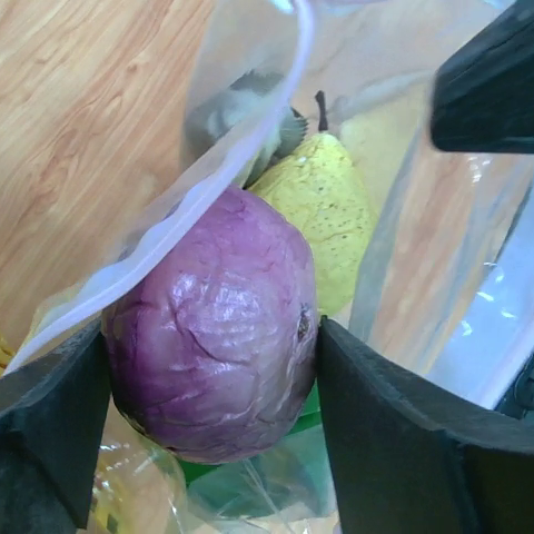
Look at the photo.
the purple toy vegetable at [215, 323] distance from viewpoint (centimetres): 11
